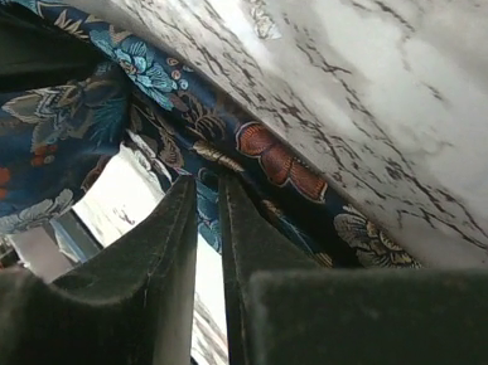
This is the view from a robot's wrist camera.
For the fingers to line up with the dark blue floral fabric necktie, the hand should shift 6 centimetres to the left.
